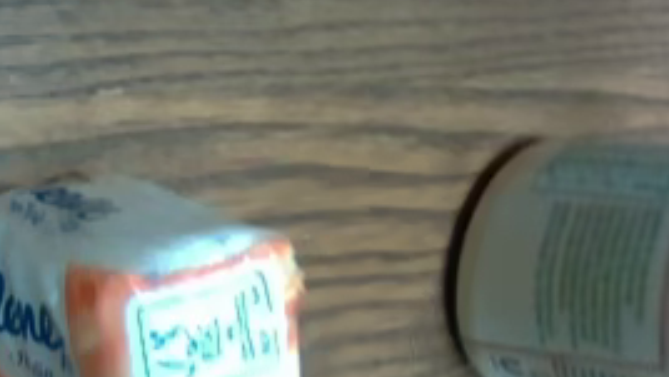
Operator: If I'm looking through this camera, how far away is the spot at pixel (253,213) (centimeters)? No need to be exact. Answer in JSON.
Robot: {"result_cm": 15}
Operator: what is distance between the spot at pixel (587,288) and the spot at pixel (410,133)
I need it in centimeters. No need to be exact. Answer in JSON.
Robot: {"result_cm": 5}
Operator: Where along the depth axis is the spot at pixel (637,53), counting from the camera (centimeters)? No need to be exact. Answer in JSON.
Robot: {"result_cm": 25}
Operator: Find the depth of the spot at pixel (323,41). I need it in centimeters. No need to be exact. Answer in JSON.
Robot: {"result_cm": 16}
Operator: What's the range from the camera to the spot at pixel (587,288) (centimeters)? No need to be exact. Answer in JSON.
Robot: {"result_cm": 17}
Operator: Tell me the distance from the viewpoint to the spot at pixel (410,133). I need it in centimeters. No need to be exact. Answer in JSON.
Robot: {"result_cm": 18}
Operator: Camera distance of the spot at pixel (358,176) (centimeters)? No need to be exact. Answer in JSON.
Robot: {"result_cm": 17}
